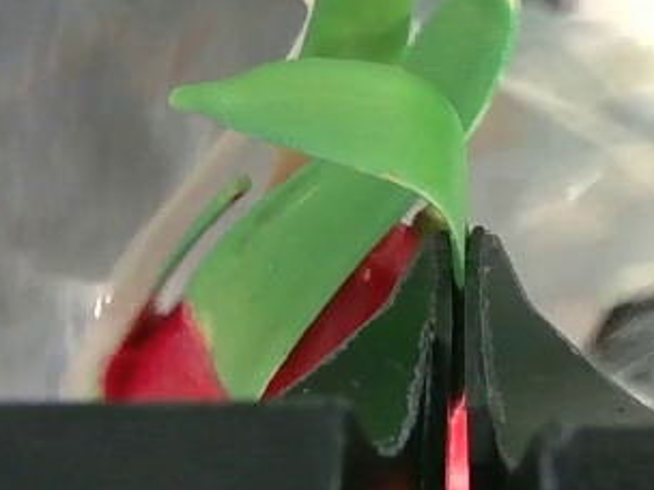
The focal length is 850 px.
From point (x=431, y=316), how far is point (x=541, y=5) in millimetres? Return JSON. -> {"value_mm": 289}
Compute the depth of point (x=560, y=67) in camera coordinates. Give it in millimetres. Return JSON. -> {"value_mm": 373}
Using depth, how far is point (x=560, y=67) from point (x=239, y=175) in millimetres? Return JSON. -> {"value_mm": 159}
Judging by depth only, is point (x=431, y=316) nearer to the viewer than point (x=607, y=340)? Return JSON. -> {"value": true}
